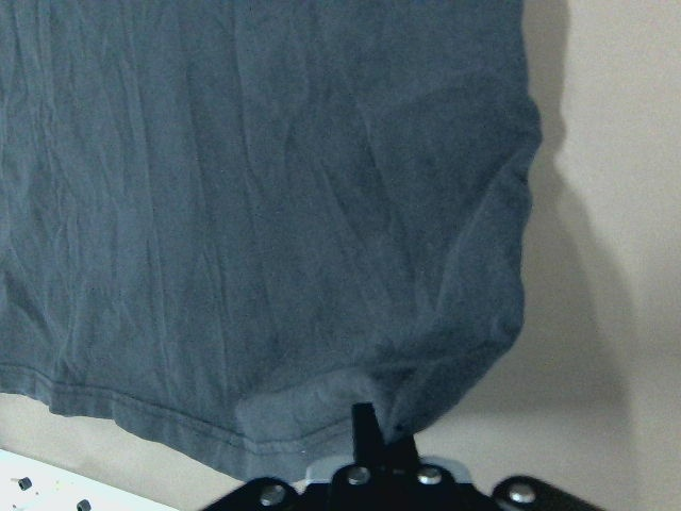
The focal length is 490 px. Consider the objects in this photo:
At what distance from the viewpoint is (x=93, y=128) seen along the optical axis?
11.27 inches

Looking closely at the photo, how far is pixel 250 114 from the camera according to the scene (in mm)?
230

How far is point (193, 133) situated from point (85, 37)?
9.6 cm

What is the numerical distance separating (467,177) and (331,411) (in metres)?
0.12

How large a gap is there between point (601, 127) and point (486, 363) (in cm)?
9.0

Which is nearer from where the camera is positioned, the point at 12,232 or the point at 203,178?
the point at 203,178

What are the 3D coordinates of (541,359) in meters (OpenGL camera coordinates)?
(0.077, -0.041, -0.191)

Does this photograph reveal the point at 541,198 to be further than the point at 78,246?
No

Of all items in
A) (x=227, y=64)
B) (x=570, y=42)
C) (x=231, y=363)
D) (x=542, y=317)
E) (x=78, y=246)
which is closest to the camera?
(x=570, y=42)

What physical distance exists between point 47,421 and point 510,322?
0.37 meters

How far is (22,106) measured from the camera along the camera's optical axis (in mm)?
317

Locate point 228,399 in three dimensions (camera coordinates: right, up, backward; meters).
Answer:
(-0.064, -0.082, -0.276)

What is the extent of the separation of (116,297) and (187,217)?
8.4cm

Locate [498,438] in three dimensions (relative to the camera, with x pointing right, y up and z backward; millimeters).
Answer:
(65, -77, -205)

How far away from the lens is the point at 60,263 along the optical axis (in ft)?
1.07

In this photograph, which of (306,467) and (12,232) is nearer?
(306,467)

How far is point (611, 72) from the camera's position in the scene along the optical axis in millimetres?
163

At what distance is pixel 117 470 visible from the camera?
0.35 meters

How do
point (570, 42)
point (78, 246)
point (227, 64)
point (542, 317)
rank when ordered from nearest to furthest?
1. point (570, 42)
2. point (542, 317)
3. point (227, 64)
4. point (78, 246)

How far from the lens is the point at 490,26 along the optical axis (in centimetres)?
17.5

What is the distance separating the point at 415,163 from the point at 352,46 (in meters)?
0.05

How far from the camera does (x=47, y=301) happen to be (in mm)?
343

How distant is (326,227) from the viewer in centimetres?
22.2
